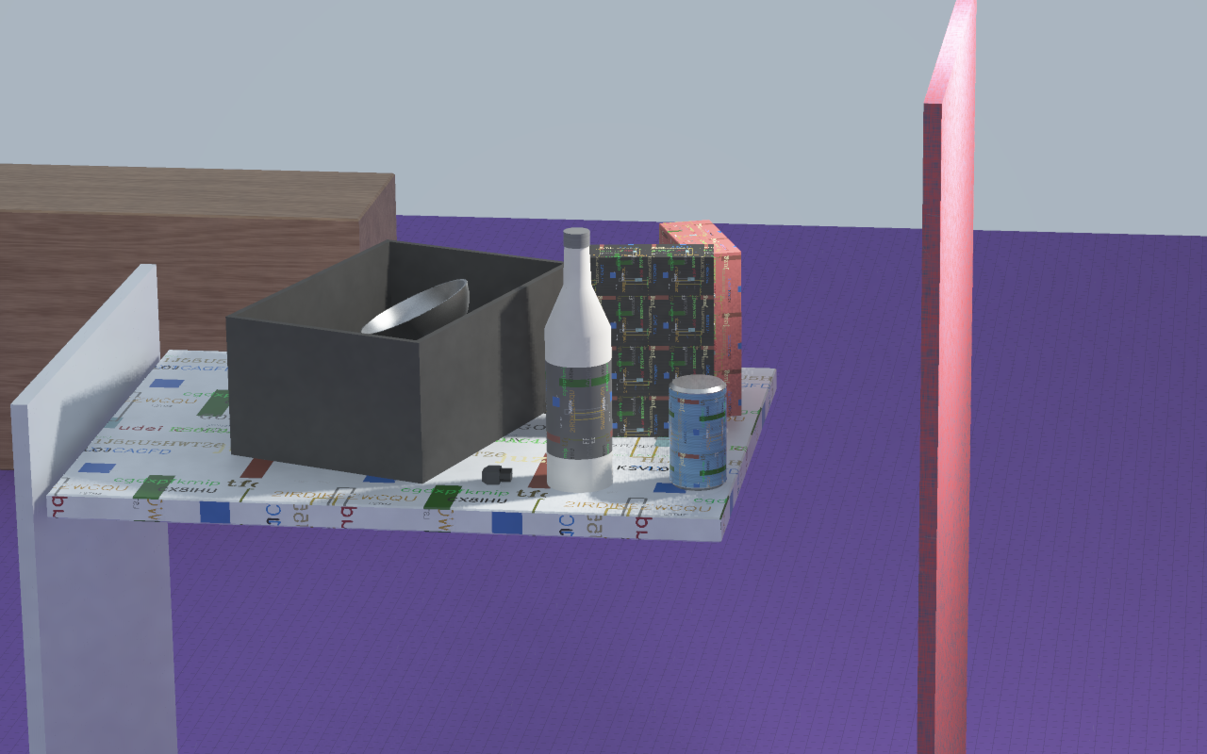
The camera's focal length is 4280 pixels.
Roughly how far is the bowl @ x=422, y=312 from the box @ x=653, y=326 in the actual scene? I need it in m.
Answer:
0.32 m
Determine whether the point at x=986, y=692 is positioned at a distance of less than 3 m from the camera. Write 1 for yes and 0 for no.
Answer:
0
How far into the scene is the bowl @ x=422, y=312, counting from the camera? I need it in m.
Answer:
5.22 m
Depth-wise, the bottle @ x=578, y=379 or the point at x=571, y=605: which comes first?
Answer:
The bottle @ x=578, y=379
